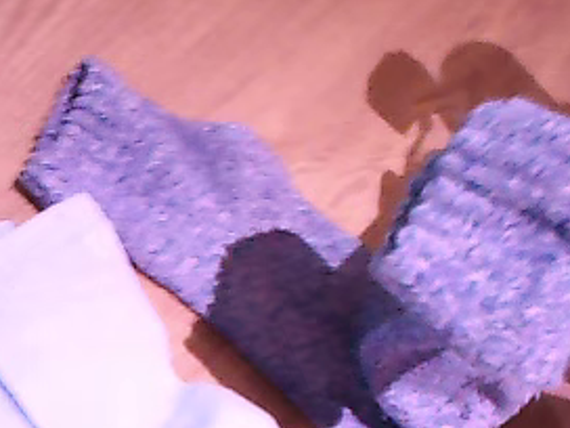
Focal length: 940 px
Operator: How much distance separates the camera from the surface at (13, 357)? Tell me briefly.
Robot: Roughly 34.7 cm from the viewpoint.
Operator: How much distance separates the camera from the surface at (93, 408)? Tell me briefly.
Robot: Roughly 35.2 cm from the viewpoint.
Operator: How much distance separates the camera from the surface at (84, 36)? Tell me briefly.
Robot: Roughly 46.4 cm from the viewpoint.
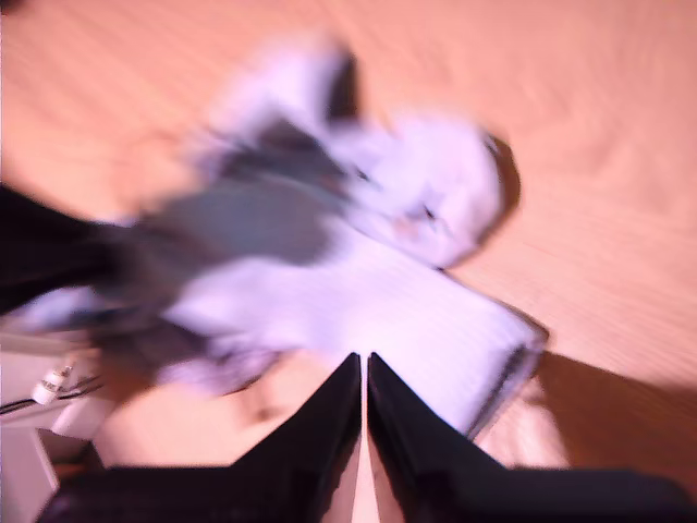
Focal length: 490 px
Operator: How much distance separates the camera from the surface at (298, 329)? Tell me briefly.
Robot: Roughly 25.6 cm from the viewpoint.
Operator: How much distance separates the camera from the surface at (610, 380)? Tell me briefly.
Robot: Roughly 19.3 cm from the viewpoint.
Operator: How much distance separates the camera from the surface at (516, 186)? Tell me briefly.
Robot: Roughly 22.6 cm from the viewpoint.
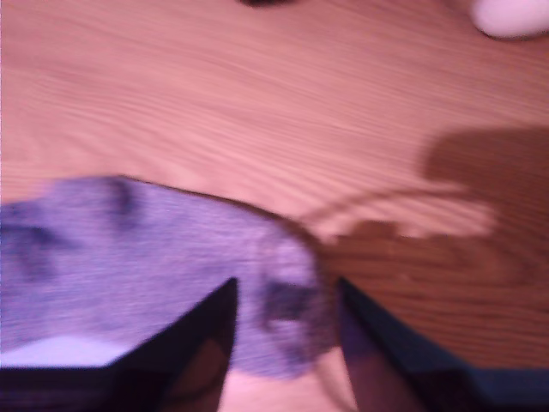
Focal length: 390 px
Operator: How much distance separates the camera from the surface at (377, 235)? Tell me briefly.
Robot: Roughly 21.1 cm from the viewpoint.
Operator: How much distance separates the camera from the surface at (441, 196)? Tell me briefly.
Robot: Roughly 20.8 cm from the viewpoint.
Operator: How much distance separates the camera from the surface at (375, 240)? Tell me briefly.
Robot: Roughly 21.1 cm from the viewpoint.
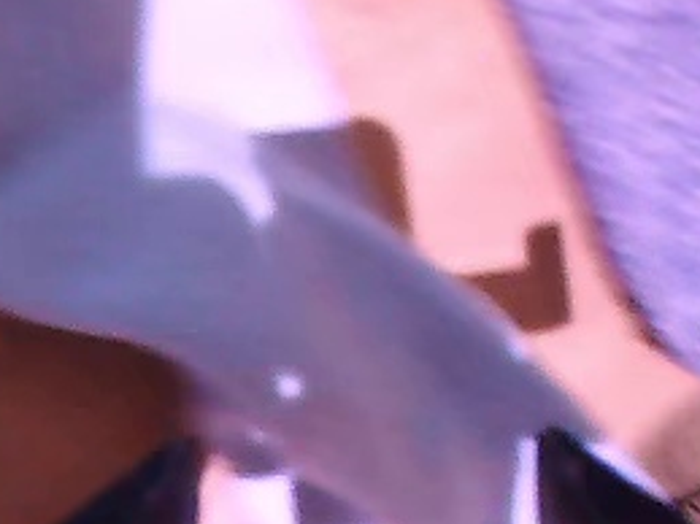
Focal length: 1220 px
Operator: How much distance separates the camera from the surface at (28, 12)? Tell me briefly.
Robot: Roughly 22.1 cm from the viewpoint.
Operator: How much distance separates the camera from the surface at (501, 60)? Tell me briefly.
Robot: Roughly 24.2 cm from the viewpoint.
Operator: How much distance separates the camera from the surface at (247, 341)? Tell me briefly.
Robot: Roughly 21.8 cm from the viewpoint.
